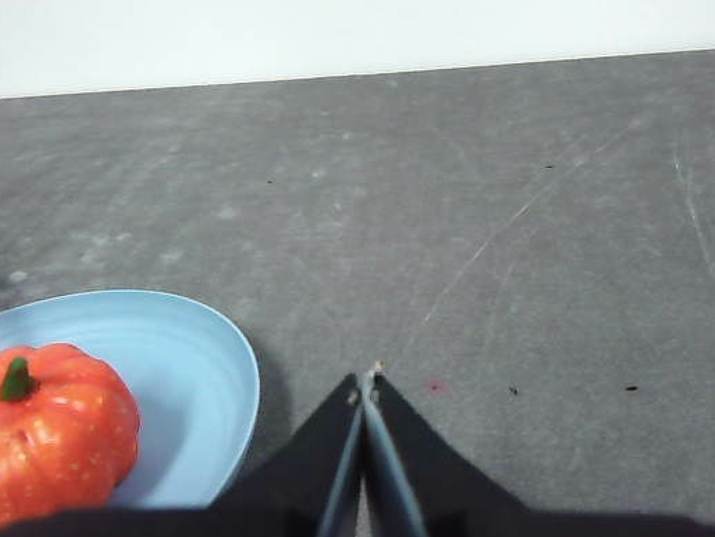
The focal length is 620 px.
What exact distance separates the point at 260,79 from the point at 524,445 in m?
0.617

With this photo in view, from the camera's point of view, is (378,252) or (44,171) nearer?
(378,252)

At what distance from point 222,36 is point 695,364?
25.01 inches

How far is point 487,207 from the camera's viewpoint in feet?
1.440

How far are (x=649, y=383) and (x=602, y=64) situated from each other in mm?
510

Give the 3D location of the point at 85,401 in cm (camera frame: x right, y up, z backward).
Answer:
(-10.2, -5.0, -23.5)

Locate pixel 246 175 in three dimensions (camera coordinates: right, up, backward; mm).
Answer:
(-94, 79, -526)

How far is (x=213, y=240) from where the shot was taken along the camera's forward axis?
43.8cm

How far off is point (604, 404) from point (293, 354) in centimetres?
15.4

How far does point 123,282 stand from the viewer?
402 millimetres

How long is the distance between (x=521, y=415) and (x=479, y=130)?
1.125 ft

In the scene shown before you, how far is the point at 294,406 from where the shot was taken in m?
0.297

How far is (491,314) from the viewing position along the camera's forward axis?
0.339 meters

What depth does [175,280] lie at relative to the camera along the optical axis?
0.400 meters

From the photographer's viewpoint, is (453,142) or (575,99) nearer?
(453,142)

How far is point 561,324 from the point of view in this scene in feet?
1.069

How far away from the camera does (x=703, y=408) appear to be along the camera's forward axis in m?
0.270

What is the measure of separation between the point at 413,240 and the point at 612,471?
0.664 ft

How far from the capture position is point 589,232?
399 mm

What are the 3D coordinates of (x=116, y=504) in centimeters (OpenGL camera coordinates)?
(-9.9, -9.7, -25.7)

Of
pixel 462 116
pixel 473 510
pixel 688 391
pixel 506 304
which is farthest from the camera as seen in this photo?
pixel 462 116

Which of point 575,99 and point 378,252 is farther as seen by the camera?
point 575,99

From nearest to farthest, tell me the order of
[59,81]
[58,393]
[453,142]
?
[58,393]
[453,142]
[59,81]
